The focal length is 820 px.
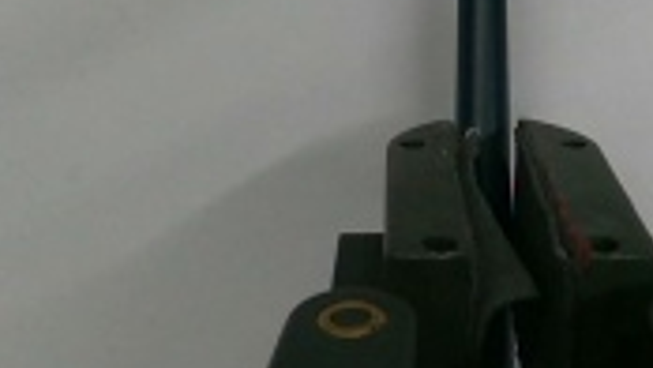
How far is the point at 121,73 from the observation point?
12.6 cm

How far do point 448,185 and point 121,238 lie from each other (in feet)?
0.195

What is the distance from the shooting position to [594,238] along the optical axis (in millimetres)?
73

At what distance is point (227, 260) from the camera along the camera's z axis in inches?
4.80

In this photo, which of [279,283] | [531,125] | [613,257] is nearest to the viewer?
[613,257]

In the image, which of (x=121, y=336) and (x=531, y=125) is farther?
(x=121, y=336)

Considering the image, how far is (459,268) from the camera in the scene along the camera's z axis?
71 millimetres

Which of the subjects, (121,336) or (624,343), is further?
(121,336)

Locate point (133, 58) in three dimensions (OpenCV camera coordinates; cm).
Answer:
(-2.9, -1.9, 12.6)

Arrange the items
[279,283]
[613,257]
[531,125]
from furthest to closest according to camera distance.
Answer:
[279,283], [531,125], [613,257]

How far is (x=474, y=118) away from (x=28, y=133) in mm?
70

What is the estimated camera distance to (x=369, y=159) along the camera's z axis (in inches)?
4.78

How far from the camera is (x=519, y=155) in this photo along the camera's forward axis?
9.1cm

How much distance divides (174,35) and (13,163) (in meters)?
0.030

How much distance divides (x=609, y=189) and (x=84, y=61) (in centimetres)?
8.2

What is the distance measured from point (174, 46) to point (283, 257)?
3.6 centimetres

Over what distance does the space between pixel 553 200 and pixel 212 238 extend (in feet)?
0.190

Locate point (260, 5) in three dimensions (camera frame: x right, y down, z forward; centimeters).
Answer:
(-1.0, -2.7, 12.5)

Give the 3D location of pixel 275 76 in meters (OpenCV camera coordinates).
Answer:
(-0.007, -0.016, 0.124)

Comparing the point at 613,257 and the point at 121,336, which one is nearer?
the point at 613,257

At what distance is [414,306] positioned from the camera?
7.2 centimetres

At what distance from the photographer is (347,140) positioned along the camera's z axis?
12.2cm

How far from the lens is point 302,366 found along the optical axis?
6.4cm
